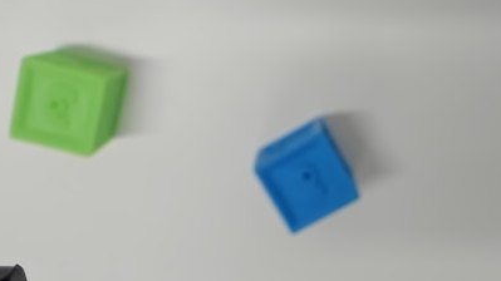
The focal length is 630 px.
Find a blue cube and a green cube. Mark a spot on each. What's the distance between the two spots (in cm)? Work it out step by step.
Blue cube: pixel (304, 173), depth ≈ 42.0 cm
Green cube: pixel (70, 94), depth ≈ 41.6 cm
Gap in the image plane ≈ 16.1 cm
Depth gap = 42.0 − 41.6 = 0.4 cm
Total distance = √(gap in the image plane² + depth gap²) = √(16.1² + 0.4²) = 16.1 cm
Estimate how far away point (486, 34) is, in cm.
44.8
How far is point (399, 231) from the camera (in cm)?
47.7
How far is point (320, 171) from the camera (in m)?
0.420
